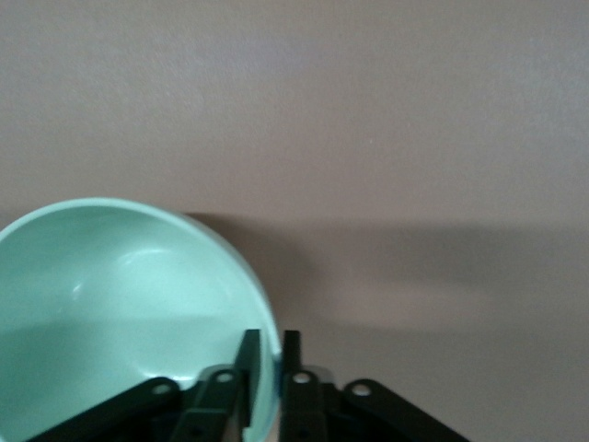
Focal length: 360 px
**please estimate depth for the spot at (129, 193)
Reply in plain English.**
It's about 18.5 centimeters away.

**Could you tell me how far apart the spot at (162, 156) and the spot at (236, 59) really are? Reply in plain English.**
Looks like 6.1 centimeters.

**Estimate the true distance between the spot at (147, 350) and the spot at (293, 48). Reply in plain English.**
Looks like 16.7 centimeters.

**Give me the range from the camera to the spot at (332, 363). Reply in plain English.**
19.4 centimeters from the camera.

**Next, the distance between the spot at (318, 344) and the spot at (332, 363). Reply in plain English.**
Close to 1.3 centimeters.

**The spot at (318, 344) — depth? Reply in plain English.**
The camera is 19.3 centimeters from the spot at (318, 344).

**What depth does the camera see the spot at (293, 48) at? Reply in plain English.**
I'd say 17.0 centimeters.

